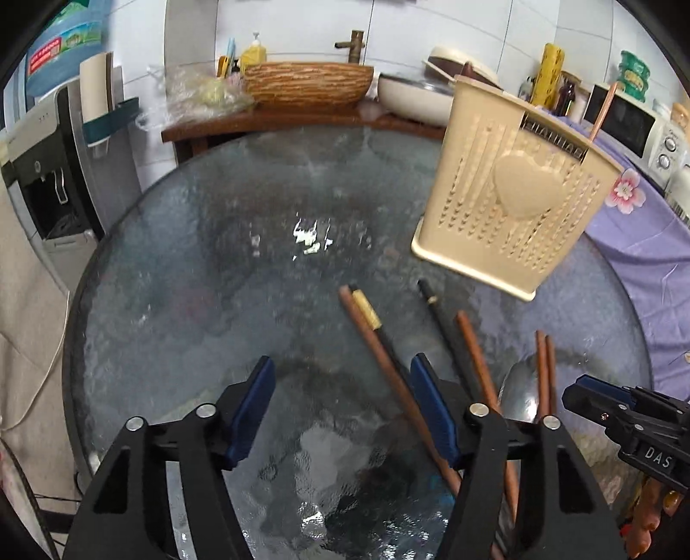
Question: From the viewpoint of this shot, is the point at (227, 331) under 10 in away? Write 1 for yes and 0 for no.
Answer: 1

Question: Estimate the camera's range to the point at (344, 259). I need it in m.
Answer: ~0.219 m

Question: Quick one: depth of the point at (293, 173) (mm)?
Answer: ~320 mm

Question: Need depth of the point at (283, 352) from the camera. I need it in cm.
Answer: ~16.0 cm

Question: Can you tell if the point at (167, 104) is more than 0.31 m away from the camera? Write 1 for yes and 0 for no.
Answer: 1

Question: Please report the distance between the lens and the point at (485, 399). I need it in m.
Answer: ~0.141 m

